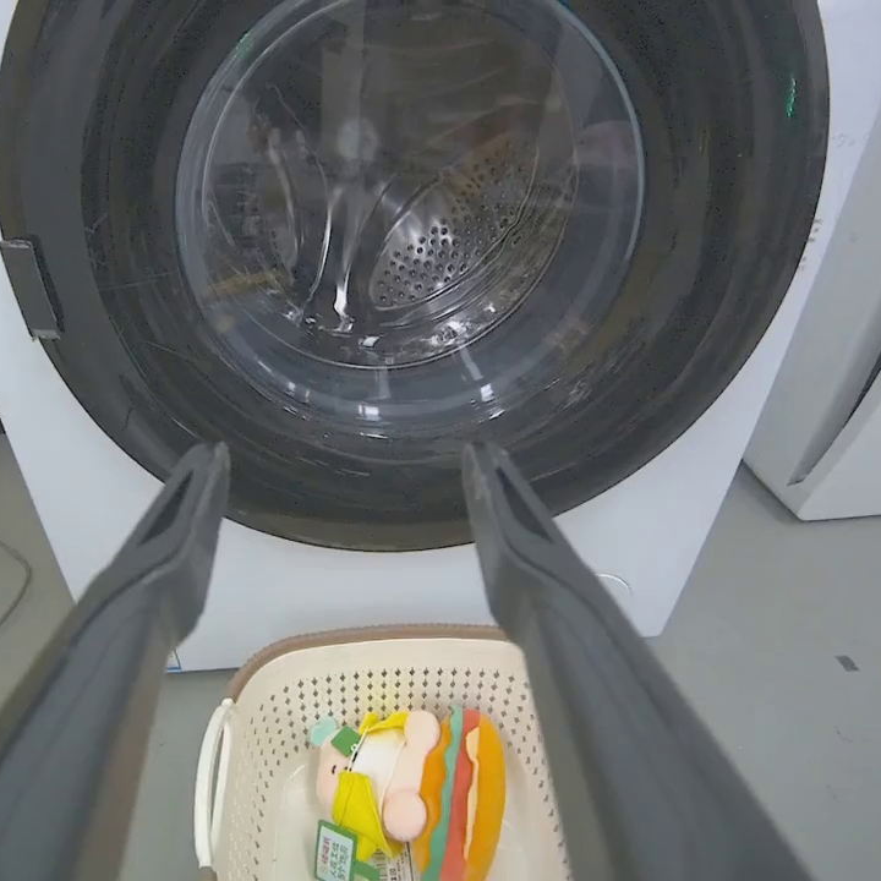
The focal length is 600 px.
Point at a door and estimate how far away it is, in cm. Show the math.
Location: (731, 282)
Endpoints: (42, 275), (791, 275)
Size in pixels = 791 - 42 = 749 px
Physical size ≈ 46.9 cm
Depth = focal length * physical size / size in pixels = 600 * 46.9 / 749 = 37.6 cm
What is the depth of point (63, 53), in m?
0.30
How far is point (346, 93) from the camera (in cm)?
37.0
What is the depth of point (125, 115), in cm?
33.7
